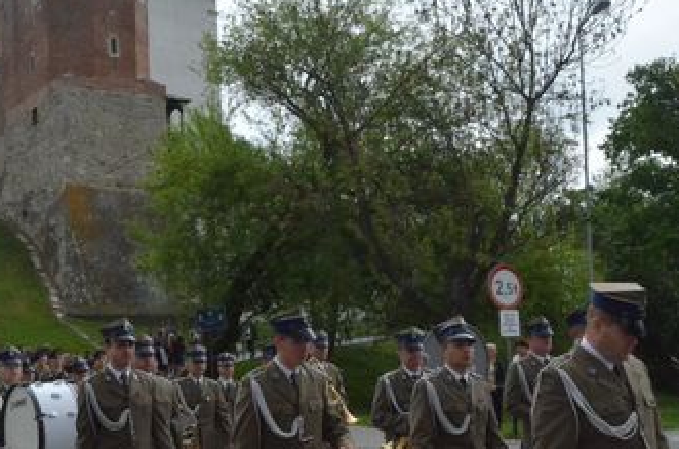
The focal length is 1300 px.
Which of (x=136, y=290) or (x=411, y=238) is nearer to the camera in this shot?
(x=411, y=238)

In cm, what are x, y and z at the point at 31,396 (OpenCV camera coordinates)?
(-260, 146, 1102)

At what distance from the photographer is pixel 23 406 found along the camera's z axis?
36.4 ft

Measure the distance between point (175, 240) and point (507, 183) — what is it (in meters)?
16.3

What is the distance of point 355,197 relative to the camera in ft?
111

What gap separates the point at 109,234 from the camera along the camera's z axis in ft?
202

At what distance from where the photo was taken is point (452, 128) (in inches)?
1285

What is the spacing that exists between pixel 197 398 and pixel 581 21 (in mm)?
16691

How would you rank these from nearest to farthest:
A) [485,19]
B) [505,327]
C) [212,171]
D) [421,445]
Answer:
[421,445], [505,327], [485,19], [212,171]

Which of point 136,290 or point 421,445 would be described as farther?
point 136,290

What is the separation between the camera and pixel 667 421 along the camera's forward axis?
3231cm

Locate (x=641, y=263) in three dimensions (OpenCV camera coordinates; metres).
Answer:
(12.00, 1.55, 51.26)

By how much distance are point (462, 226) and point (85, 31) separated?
1403 inches

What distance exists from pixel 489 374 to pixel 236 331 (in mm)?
28595

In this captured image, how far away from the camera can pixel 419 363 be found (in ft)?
40.6

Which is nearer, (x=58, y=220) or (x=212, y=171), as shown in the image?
(x=212, y=171)

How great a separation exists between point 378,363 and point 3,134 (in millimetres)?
29144

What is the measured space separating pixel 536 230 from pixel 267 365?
1072 inches

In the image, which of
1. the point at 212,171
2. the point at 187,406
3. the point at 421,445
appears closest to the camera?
the point at 421,445

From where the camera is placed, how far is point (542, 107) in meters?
30.2

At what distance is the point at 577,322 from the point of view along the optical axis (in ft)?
40.5

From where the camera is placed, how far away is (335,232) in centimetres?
4205

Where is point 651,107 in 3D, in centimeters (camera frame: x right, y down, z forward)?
(1336, -501, 5530)
